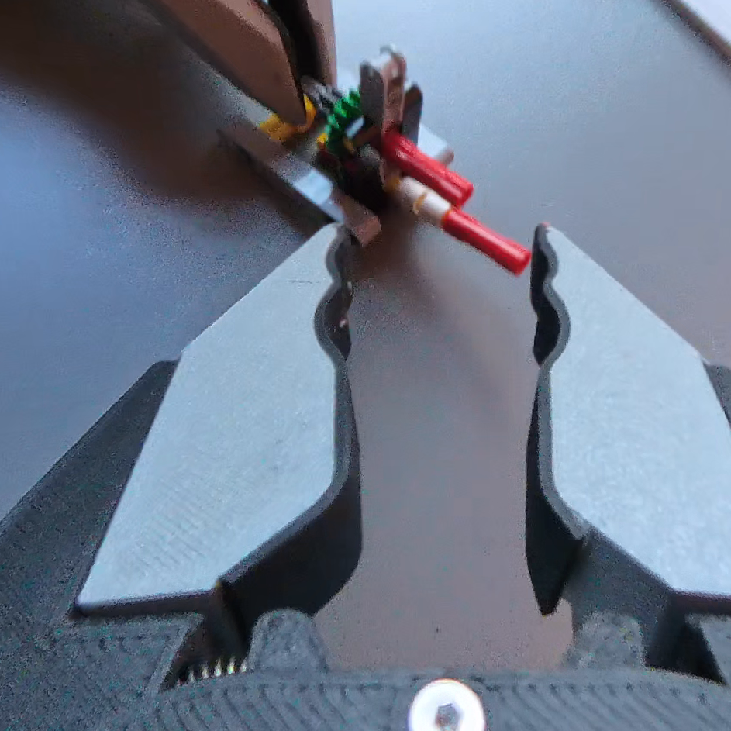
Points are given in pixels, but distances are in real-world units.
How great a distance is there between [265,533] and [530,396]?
0.11 m

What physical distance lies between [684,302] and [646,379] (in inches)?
4.43

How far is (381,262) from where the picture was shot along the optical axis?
17.5 cm

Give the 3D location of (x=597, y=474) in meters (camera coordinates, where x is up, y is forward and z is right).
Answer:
(-0.013, 0.075, 0.029)

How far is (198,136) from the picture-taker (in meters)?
0.18

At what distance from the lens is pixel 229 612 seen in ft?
0.23

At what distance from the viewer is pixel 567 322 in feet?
0.33

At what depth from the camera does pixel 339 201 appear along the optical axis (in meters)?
0.17

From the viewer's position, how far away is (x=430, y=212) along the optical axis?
153 mm

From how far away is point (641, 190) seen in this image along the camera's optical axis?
0.622 ft

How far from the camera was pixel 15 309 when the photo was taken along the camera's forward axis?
0.16 meters

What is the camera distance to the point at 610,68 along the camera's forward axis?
20.0 centimetres

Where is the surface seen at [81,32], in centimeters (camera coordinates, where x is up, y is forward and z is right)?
(9.8, 18.3, -8.1)

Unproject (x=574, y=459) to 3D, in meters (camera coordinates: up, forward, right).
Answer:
(-0.011, 0.077, 0.027)
